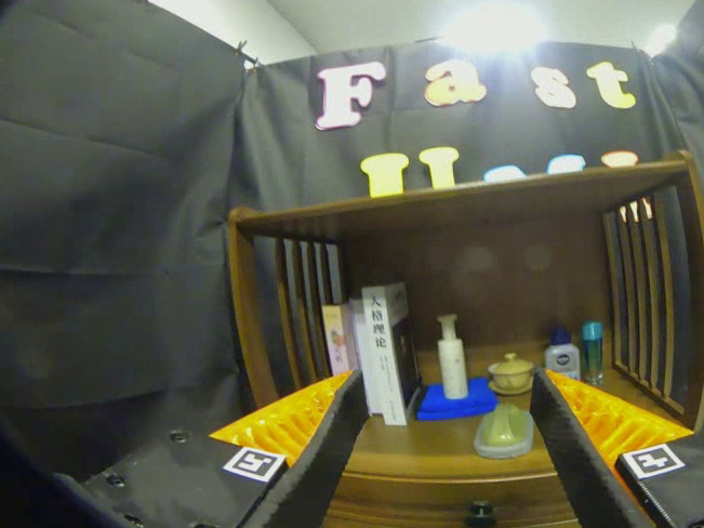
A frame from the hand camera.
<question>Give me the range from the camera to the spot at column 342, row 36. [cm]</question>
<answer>~199.5 cm.</answer>
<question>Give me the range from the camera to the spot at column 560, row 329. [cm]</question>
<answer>~51.6 cm.</answer>
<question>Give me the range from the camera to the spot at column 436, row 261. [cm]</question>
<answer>~67.9 cm.</answer>
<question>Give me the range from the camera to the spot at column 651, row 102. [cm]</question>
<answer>~97.6 cm.</answer>
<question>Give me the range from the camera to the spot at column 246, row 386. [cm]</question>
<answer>~94.4 cm.</answer>
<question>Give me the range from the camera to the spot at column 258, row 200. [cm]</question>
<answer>~110.5 cm.</answer>
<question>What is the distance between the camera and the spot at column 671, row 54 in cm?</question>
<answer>~83.9 cm.</answer>
